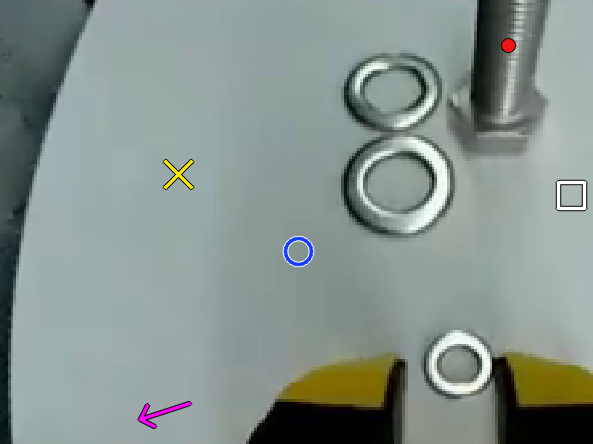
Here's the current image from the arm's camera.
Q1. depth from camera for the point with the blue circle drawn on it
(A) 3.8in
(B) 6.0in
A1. (B)

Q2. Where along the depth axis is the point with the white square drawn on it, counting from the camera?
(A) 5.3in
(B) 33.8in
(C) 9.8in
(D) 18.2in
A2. (A)

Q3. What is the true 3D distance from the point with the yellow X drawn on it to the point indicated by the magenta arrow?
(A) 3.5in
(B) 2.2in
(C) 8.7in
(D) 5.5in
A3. (A)

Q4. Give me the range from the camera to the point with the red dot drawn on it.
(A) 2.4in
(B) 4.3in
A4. (B)

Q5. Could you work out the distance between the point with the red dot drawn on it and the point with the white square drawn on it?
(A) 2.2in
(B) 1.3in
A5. (A)

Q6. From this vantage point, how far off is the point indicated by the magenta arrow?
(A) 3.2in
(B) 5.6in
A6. (B)

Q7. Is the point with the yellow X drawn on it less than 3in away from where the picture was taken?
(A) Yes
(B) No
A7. (B)

